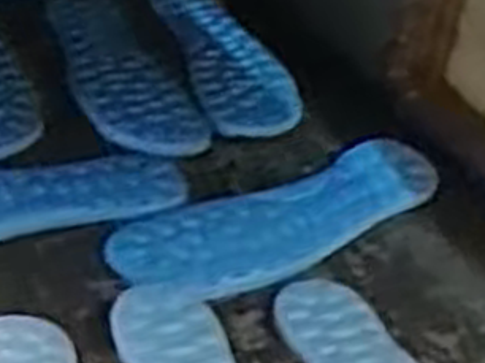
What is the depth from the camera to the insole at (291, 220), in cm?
83.5
